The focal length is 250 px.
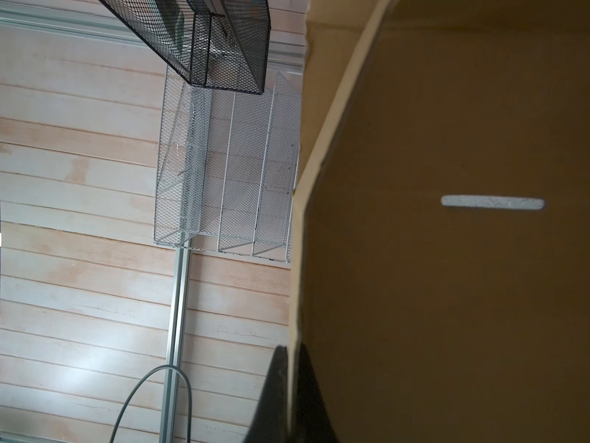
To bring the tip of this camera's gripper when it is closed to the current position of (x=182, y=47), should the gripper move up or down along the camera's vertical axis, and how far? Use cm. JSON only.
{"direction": "up", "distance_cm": 28.0}

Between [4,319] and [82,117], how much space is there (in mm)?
546

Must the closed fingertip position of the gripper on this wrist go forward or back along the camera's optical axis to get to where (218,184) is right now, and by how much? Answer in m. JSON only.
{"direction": "forward", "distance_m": 0.481}

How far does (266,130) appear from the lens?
557 millimetres

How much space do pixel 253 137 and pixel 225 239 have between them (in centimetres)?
23.4

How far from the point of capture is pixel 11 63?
0.55m

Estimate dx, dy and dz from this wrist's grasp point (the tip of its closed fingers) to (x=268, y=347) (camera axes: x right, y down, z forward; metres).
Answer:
(-0.068, 0.258, 0.555)

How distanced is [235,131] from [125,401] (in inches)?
28.61

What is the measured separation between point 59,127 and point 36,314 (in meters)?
0.46

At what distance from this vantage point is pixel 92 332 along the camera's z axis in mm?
639

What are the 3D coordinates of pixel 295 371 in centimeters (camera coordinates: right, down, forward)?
(0.0, 4.4, 7.8)

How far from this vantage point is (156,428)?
674 millimetres

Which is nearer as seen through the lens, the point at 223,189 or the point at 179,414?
the point at 223,189

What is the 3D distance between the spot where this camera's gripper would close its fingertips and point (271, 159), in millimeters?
504

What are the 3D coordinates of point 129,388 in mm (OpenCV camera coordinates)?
(-444, 418, 659)

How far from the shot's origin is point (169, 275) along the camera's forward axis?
2.044 ft

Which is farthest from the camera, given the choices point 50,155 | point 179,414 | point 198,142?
point 179,414

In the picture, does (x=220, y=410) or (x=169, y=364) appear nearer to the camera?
(x=169, y=364)

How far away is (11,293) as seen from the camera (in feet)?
2.05

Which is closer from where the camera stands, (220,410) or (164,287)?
(164,287)

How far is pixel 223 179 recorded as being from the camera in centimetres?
57.6

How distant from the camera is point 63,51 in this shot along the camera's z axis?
0.54 meters

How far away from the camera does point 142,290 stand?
2.057ft

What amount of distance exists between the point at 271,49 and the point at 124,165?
0.43 metres

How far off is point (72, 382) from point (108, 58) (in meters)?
0.78

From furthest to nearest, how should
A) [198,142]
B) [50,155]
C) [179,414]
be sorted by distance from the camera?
[179,414], [50,155], [198,142]

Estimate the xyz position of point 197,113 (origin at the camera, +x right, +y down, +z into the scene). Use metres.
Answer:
(-0.213, -0.220, 0.532)
